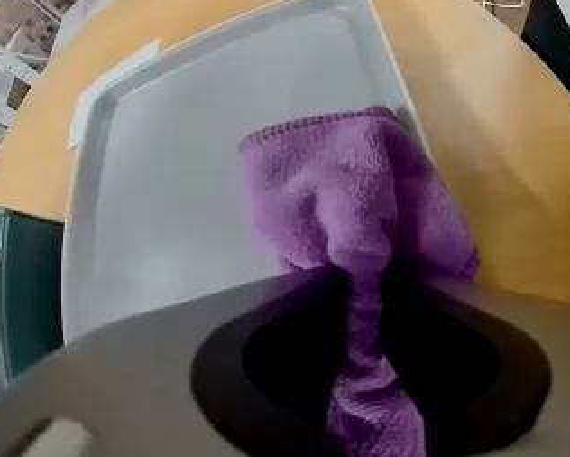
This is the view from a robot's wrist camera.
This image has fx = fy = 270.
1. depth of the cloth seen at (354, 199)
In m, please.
0.098
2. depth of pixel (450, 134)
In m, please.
0.111
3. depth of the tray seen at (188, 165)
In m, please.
0.170
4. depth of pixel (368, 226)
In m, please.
0.098
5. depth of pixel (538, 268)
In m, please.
0.092
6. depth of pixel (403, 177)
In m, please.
0.100
